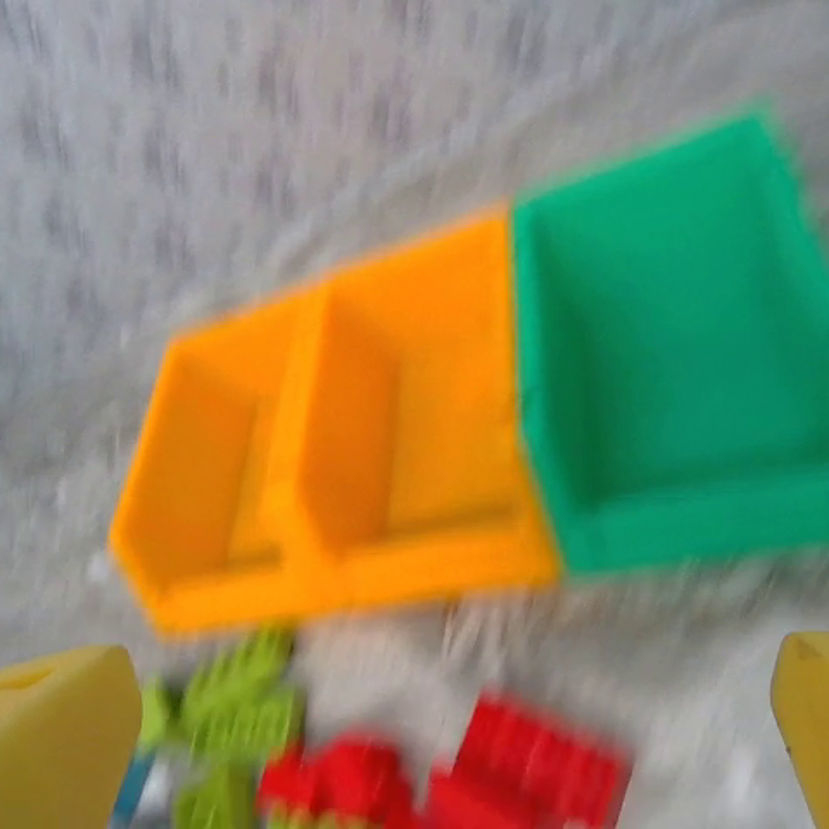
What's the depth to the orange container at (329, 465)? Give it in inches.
13.3
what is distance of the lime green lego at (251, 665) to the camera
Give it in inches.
13.6
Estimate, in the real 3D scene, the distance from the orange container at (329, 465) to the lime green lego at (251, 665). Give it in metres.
0.112
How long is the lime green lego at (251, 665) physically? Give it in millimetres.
65
